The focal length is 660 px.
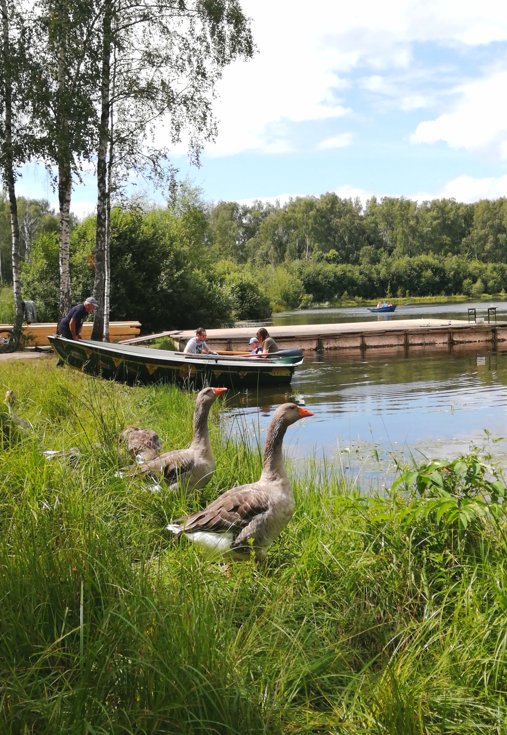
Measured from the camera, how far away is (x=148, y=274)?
36.9 meters

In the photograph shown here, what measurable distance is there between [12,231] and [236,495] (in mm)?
15441

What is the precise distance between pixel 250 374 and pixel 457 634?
42.3 feet

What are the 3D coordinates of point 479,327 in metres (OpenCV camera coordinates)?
(9.32, -1.65, 27.36)

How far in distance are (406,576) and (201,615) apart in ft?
5.24

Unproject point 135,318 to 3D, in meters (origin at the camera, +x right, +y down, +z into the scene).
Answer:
(-6.52, -2.70, 36.66)

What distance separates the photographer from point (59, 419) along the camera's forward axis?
25.2 ft

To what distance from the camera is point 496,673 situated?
111 inches

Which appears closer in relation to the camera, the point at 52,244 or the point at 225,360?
the point at 225,360

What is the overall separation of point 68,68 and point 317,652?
55.7 feet

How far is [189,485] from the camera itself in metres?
5.02

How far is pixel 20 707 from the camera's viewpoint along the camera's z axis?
2113 mm

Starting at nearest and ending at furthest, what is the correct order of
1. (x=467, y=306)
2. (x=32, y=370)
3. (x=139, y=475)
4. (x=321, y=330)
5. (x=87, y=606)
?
(x=87, y=606) < (x=139, y=475) < (x=32, y=370) < (x=321, y=330) < (x=467, y=306)

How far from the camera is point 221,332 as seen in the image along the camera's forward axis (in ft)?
103

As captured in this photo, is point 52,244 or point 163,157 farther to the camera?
point 52,244

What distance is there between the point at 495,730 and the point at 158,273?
3568cm

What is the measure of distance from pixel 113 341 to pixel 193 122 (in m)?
10.6

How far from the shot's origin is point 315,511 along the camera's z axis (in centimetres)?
487

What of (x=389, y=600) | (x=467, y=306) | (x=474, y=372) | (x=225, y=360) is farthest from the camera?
(x=467, y=306)

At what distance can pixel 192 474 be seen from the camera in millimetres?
4996

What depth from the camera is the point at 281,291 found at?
77.1 metres

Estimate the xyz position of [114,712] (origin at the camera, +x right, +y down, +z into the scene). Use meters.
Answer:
(-0.45, 1.12, 2.16)

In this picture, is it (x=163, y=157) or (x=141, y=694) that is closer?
(x=141, y=694)
